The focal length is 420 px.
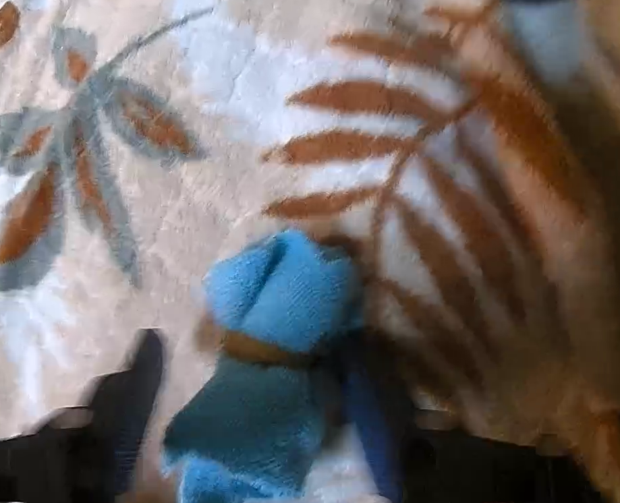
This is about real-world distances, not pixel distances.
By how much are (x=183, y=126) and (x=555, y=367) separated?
6.02 inches

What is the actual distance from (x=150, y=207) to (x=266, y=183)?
0.047 meters

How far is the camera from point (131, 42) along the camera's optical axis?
165 mm

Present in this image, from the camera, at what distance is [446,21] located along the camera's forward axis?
0.400 feet

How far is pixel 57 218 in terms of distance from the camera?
15.9 centimetres

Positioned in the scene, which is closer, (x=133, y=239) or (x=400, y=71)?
(x=400, y=71)

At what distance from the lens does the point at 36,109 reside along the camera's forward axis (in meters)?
0.180

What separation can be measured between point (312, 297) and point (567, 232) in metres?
0.069

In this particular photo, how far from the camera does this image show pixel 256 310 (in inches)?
4.09

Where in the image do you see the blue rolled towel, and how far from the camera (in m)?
(262, 381), 0.097 m

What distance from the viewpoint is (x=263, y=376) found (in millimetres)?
98

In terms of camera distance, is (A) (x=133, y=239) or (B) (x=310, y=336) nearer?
(B) (x=310, y=336)

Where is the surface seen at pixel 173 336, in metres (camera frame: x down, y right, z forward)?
(0.030, -0.047, 0.136)

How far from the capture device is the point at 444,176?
0.386ft

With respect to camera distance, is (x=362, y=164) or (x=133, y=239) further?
(x=133, y=239)

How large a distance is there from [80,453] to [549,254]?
0.120 m

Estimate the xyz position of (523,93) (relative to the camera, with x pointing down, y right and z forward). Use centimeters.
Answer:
(-4.1, 5.8, 9.5)

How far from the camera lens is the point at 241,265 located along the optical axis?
0.107 meters
